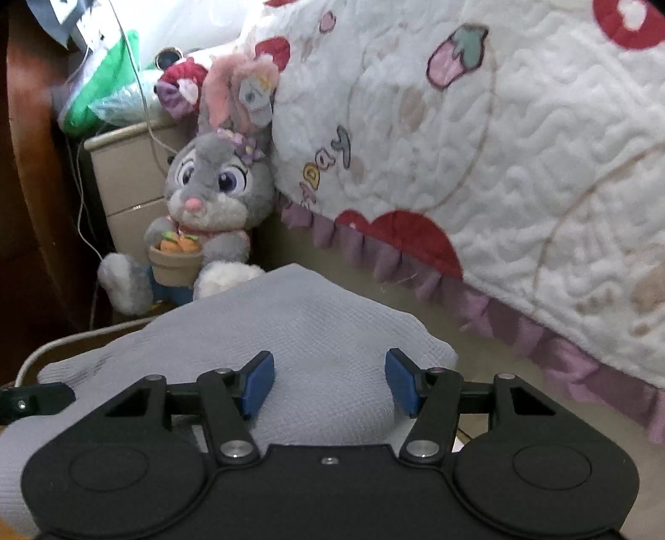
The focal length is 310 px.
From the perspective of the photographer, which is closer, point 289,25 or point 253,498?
point 253,498

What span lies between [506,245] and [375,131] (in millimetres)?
194

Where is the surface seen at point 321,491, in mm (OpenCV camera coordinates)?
(-2, 38, 44)

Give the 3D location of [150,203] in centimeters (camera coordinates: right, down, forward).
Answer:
(-39.3, -14.9, 58.7)

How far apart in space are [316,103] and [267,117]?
12.9 cm

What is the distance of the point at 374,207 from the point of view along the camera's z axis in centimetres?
36.8

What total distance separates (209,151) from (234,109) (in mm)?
97

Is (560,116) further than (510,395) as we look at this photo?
Yes

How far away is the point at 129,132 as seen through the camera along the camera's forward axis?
19.68 inches

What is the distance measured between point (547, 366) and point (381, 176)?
0.863 ft

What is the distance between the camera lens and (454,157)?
0.852 ft

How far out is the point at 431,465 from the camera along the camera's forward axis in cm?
5.0

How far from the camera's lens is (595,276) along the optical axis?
172mm

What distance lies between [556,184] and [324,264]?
1.188 ft

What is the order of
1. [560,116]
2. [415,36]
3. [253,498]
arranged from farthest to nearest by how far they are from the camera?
[415,36] → [560,116] → [253,498]

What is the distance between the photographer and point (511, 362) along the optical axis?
0.27m

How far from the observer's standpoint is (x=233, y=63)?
470 mm

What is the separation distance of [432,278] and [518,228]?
0.11 m

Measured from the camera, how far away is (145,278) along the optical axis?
1.604 ft

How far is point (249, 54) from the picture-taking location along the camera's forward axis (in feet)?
1.84

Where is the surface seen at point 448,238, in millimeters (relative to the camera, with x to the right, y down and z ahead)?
(113, -31, 290)

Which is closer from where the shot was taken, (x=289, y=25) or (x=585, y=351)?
(x=585, y=351)

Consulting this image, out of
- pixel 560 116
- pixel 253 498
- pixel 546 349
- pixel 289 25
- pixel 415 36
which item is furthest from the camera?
pixel 289 25
